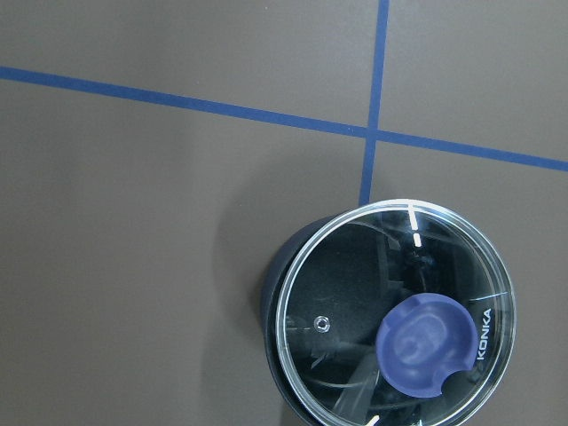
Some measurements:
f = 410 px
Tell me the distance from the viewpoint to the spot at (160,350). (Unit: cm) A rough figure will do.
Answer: 35cm
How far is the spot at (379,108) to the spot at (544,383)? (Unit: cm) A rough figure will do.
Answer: 32cm
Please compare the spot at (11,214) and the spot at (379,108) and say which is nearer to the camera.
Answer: the spot at (11,214)
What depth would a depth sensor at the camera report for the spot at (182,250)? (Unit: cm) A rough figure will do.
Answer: 35cm
